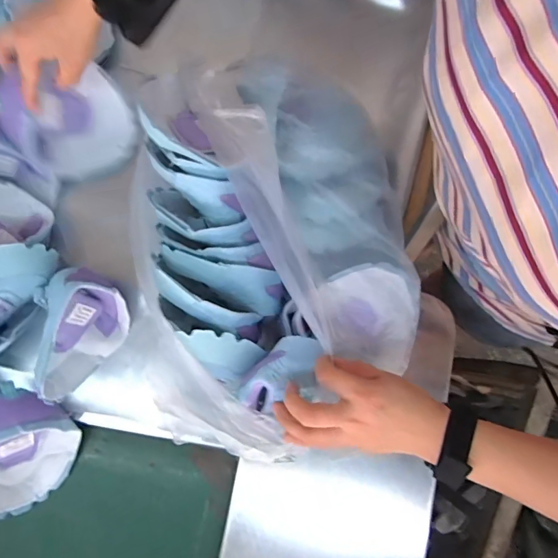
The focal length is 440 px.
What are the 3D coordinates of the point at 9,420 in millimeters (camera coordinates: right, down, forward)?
(-291, 153, 476)

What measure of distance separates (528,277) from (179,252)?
1.020ft

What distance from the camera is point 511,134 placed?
241 millimetres

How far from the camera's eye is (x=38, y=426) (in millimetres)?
485

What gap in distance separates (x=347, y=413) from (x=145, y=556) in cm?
36.1

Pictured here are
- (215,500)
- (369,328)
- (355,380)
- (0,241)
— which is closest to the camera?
(355,380)

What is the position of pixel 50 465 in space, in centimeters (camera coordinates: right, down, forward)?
(-28.0, 22.8, 53.8)

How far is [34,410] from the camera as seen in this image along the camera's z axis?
0.496 metres

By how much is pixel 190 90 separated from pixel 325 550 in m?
0.552

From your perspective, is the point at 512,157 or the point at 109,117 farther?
the point at 109,117

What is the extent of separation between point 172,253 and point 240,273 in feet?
0.238

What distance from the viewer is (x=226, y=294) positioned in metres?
0.467

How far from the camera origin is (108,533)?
545 mm

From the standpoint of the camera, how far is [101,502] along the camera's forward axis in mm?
549

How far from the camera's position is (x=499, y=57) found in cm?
22.8

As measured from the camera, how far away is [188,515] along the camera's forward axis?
550 mm

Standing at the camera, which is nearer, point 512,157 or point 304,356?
point 512,157

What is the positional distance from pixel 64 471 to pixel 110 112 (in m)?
0.442

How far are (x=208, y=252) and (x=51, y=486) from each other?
365 mm

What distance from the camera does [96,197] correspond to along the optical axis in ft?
1.884

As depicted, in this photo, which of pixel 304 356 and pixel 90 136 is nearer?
pixel 304 356

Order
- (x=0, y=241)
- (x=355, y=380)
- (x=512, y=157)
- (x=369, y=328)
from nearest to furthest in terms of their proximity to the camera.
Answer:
1. (x=512, y=157)
2. (x=355, y=380)
3. (x=369, y=328)
4. (x=0, y=241)

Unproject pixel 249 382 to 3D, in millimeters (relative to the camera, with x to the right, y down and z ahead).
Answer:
(-28, 100, 419)
